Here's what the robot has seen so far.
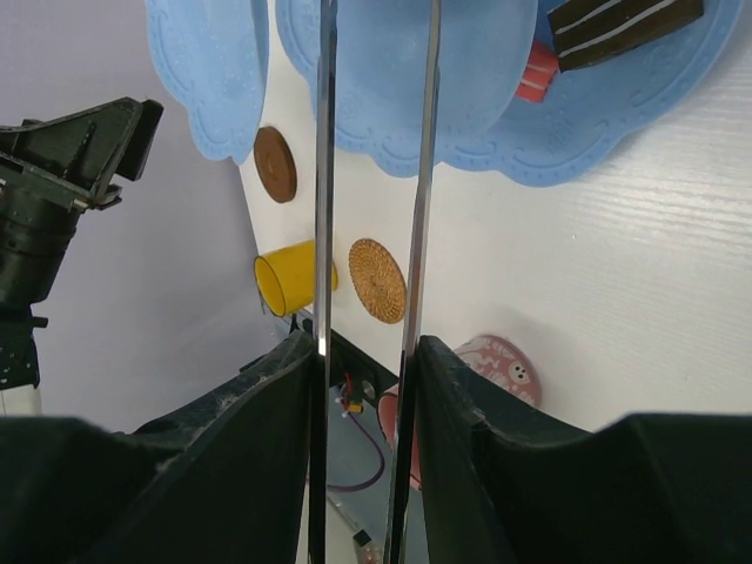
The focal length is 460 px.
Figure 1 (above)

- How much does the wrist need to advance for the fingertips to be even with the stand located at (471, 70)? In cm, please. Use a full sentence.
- The gripper's remaining advance to be level with the stand located at (471, 70) is 12.3 cm.
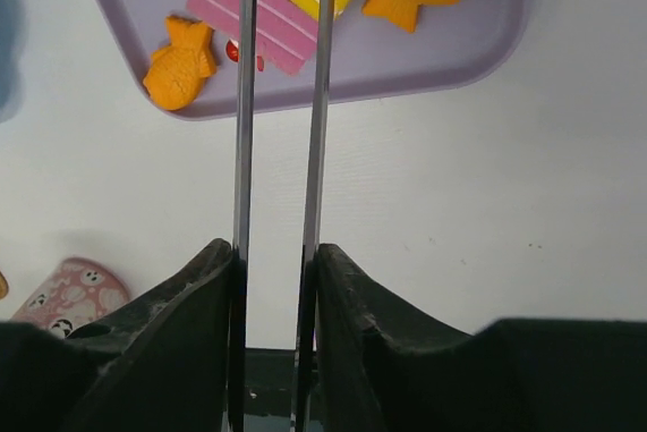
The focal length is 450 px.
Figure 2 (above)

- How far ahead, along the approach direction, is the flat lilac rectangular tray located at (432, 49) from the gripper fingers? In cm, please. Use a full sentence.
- Along where the gripper points, the separation between its tips and the flat lilac rectangular tray located at (432, 49) is 12.2 cm.
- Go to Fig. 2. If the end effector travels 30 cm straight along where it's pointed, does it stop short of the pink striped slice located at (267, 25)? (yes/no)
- No.
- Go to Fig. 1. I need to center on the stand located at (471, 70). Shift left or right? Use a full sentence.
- Aligning the TCP with the stand located at (471, 70) requires a shift to the right.
